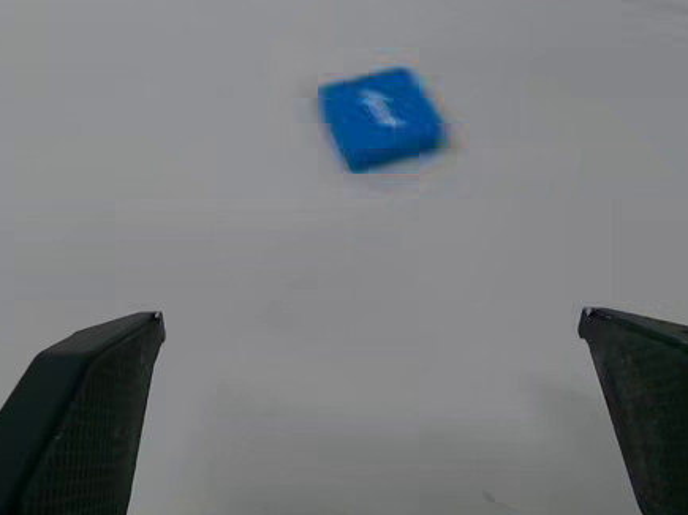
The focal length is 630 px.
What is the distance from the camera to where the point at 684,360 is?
0.078 m

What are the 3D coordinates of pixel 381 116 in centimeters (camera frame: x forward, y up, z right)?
(20.4, 4.6, 1.2)

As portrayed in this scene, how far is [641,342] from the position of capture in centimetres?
8.8

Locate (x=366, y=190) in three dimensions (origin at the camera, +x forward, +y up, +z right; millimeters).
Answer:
(193, 21, 7)

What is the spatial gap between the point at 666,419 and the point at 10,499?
0.249 feet

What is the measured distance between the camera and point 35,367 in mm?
71

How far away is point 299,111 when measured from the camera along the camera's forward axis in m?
0.213

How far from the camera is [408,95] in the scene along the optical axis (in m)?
0.209

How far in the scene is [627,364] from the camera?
0.299 feet

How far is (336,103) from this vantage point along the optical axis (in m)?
0.210

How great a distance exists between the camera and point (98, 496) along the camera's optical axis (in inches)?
2.75

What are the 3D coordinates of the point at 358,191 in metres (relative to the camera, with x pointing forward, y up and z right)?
(0.193, 0.020, 0.004)

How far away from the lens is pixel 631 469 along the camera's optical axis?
0.089 meters
